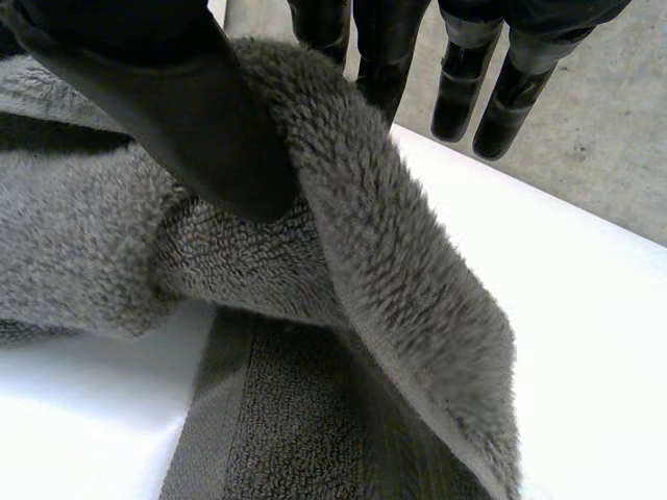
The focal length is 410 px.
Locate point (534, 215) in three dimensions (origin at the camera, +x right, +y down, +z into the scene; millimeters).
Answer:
(269, -41, 539)

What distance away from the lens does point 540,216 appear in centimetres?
54.2

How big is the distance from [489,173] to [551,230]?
15.7 cm

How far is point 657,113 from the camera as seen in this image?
53.5cm

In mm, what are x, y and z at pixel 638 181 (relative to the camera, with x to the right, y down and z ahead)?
(431, -91, 567)

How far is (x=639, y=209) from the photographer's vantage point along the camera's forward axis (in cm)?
57.5

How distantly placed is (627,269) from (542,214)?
120mm

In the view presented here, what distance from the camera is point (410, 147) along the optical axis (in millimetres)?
645

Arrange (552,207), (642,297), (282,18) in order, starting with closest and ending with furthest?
(642,297)
(552,207)
(282,18)

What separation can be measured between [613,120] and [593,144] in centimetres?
3.8

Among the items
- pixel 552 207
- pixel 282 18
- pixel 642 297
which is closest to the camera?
pixel 642 297

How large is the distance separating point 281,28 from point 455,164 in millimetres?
492

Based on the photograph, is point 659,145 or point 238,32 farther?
point 238,32

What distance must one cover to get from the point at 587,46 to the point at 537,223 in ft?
0.872

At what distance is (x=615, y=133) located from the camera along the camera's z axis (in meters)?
0.568

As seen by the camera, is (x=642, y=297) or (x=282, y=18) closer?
(x=642, y=297)

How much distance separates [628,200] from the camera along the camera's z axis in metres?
0.579

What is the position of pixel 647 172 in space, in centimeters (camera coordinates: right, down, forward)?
(43.7, -10.2, 55.8)

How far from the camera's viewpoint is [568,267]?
0.439 metres

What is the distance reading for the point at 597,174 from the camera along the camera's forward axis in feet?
1.947

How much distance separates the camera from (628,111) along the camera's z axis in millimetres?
552

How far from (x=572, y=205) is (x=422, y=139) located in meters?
0.255
